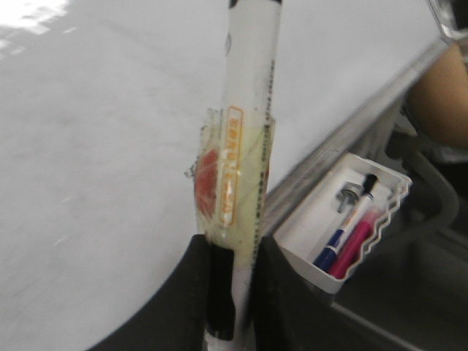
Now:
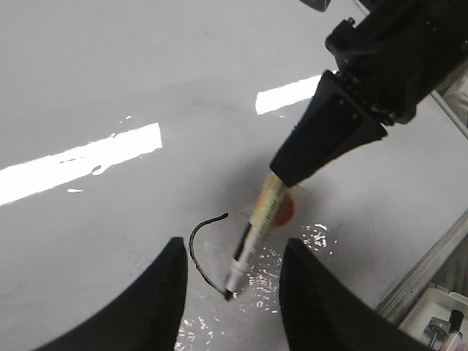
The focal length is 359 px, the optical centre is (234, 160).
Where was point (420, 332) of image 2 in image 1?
[332, 196]
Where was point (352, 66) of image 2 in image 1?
moved
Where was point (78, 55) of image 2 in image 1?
out of view
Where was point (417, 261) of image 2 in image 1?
[346, 116]
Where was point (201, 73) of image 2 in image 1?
out of view
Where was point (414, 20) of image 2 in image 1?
moved
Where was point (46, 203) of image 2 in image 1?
out of view
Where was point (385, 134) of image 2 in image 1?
moved
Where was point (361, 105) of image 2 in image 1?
moved
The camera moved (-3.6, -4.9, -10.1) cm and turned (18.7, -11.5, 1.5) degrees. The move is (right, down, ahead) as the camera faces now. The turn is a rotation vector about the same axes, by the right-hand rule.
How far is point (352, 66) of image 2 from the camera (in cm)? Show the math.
Match in image 1: it moved, so can't triangulate
Depth by eye ≈ 21.2 cm
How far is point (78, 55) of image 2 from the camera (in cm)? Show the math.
Match in image 1: out of view, so can't triangulate
Depth by eye ≈ 29.5 cm
